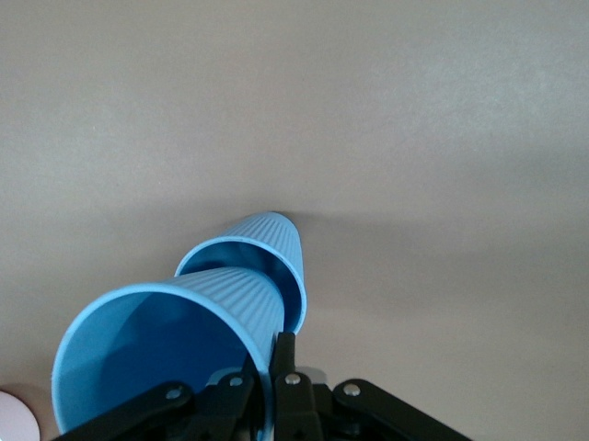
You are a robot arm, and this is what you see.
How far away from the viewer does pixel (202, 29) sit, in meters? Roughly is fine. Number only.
0.29

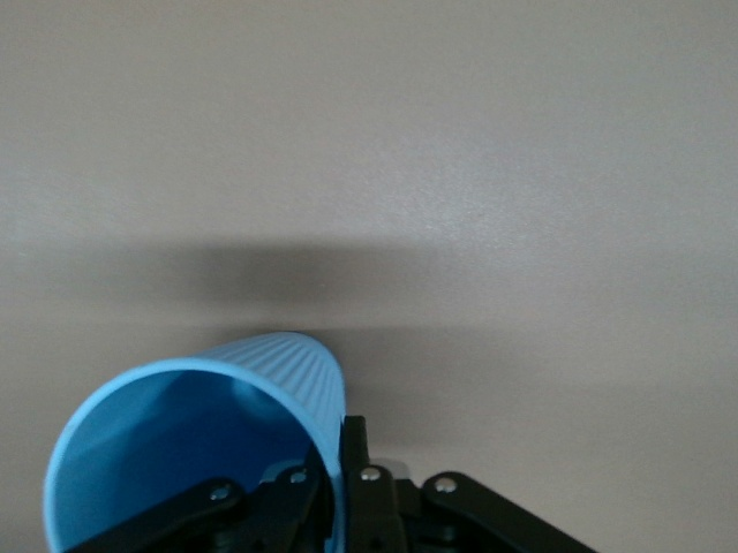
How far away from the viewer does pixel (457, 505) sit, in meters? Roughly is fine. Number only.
0.10

